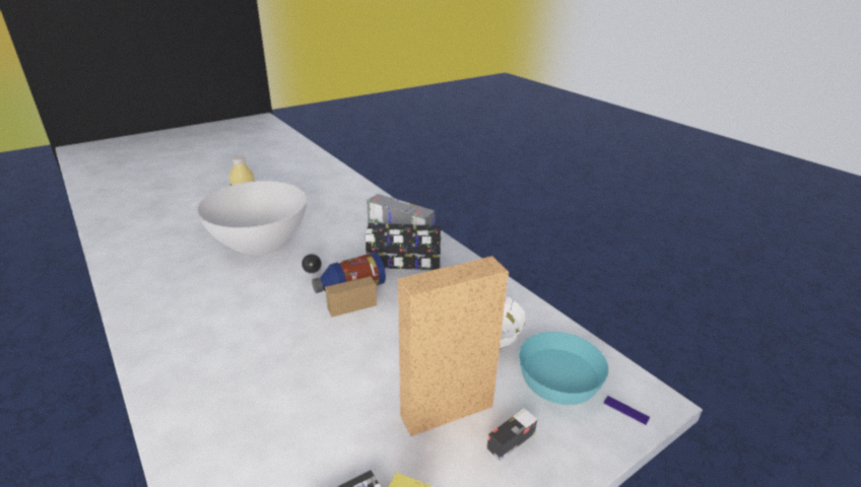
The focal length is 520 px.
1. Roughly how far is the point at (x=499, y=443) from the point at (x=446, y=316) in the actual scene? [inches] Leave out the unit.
7.9
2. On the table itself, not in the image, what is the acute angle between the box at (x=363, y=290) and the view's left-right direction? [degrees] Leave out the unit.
25
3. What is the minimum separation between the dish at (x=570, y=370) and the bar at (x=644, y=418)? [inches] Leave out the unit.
0.6
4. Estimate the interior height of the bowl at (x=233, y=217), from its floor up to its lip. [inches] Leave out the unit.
4.1
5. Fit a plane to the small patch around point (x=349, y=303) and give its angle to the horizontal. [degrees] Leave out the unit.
90
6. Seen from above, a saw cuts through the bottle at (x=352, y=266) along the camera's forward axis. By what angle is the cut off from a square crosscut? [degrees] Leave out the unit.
30
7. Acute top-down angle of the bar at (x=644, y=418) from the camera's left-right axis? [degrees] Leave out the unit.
39
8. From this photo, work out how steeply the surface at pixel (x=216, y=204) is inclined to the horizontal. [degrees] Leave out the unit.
69
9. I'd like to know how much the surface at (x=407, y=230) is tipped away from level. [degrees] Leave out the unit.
1
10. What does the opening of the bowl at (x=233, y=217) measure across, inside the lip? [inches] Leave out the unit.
9.1
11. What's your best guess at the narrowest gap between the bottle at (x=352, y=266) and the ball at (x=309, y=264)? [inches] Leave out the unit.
1.9
